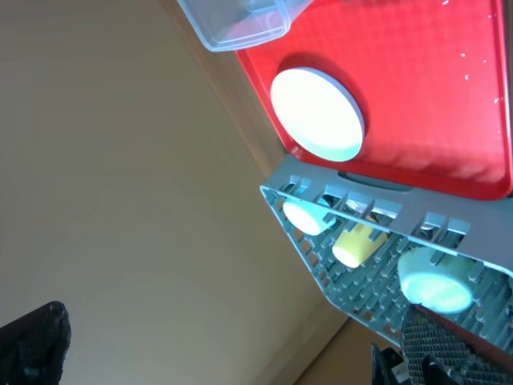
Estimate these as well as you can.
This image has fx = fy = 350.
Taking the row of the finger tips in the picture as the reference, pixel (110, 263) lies above it.
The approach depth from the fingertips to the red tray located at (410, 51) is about 13.9 in.
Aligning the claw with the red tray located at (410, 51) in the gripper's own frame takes 7.8 in right and 2.1 in up.
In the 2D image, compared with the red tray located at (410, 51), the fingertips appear lower.
